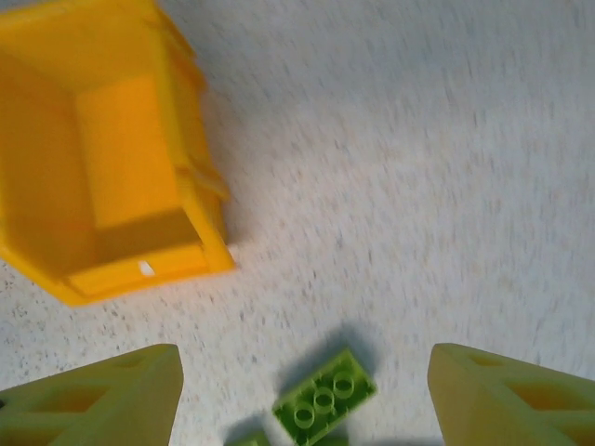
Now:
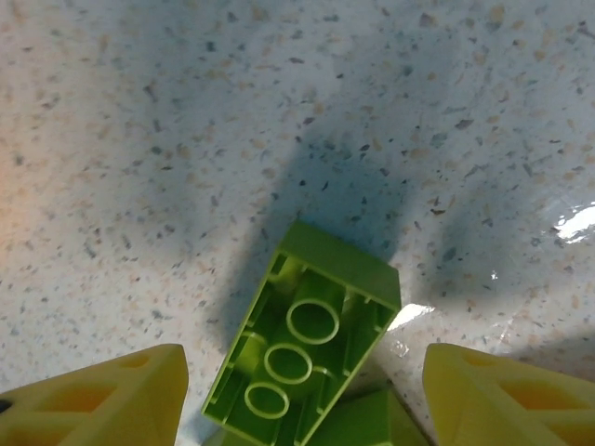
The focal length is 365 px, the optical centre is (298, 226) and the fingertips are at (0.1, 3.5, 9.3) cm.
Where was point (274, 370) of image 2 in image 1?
[317, 403]
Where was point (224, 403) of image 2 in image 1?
[281, 413]
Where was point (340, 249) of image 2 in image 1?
[360, 361]
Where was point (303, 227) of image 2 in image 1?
[349, 348]
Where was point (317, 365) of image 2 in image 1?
[334, 407]
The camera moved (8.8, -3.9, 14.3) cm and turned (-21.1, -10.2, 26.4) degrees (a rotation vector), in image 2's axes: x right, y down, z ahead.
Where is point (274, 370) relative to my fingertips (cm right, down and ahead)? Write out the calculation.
Match in image 1: (317, 403)
Lens distortion: small
Corrected for the turn = (317, 403) rotated by (21.1, 10.2, -26.4) degrees = (421, 225)
Shift in x = 421 - 274 = 147 px
Pixels from centre = 421 - 298 = 123 px
Depth = (focal length × move right - pixels from centre × move ahead) / shift = (365 × 8.8 - 123 × 14.3) / 147 = (3212 - 1758.9) / 147 = 1453.1 / 147 = 9.9 cm
Right of the camera = (x - centre x) × depth / focal length = (274 - 298) × 9.9 / 365 = -0.7 cm
Down from the camera = (y - centre y) × depth / focal length = (370 - 226) × 9.9 / 365 = 3.9 cm
Offset = (right, down, depth) - fingertips = (-0.7, 3.9, 9.9) - (0.1, 3.5, 9.3) = (-0.8, 0.4, 0.6) cm
Between the fingers? yes
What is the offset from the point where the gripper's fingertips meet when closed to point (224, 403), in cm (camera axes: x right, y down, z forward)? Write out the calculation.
Match in image 1: (281, 413)
Lens distortion: small
Corrected for the turn = (281, 413) rotated by (21.1, 10.2, -26.4) degrees = (392, 246)
Shift in x = 392 - 224 = 168 px
Pixels from centre = 392 - 298 = 94 px
Depth = (focal length × move right - pixels from centre × move ahead) / shift = (365 × 8.8 - 94 × 14.3) / 168 = (3212 - 1344.2) / 168 = 1867.8 / 168 = 11.1 cm
Right of the camera = (x - centre x) × depth / focal length = (224 - 298) × 11.1 / 365 = -2.3 cm
Down from the camera = (y - centre y) × depth / focal length = (403 - 226) × 11.1 / 365 = 5.4 cm
Offset = (right, down, depth) - fingertips = (-2.3, 5.4, 11.1) - (0.1, 3.5, 9.3) = (-2.4, 1.9, 1.8) cm
Between the fingers? no
